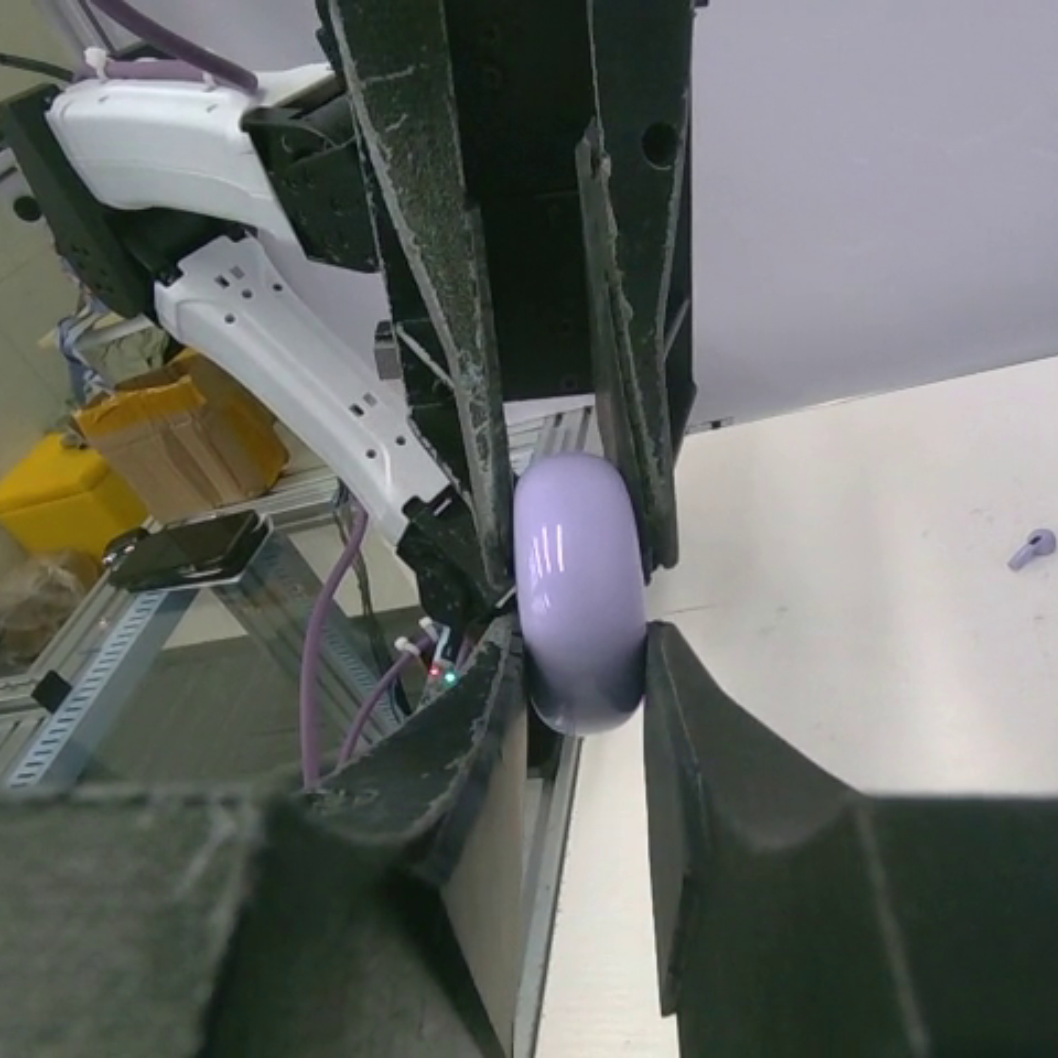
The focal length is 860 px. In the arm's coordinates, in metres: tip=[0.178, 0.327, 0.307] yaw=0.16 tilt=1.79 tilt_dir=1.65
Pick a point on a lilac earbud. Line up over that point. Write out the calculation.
Lilac earbud: pixel (1039, 545)
Spot straight below the gripper: (590, 636)
Error right in the picture ≈ 0.178 m
Error up in the picture ≈ 0.285 m
Picture right, in the arm's axes = (cos(yaw), sin(yaw)) = (cos(0.16), sin(0.16)) = (0.987, 0.159)
Picture up, in the arm's axes = (-sin(yaw), cos(yaw)) = (-0.159, 0.987)
Move = error right × picture right + error up × picture up = 0.178 × (0.987, 0.159) + 0.285 × (-0.159, 0.987) = (0.130, 0.310) m
New position = tip + move = (0.178, 0.327) + (0.130, 0.310) = (0.308, 0.637) m
Distance to move = √(0.130² + 0.310²) = 0.336 m
Lined up before moving (within 0.02 m)? 0.336 ≥ 0.02, so no
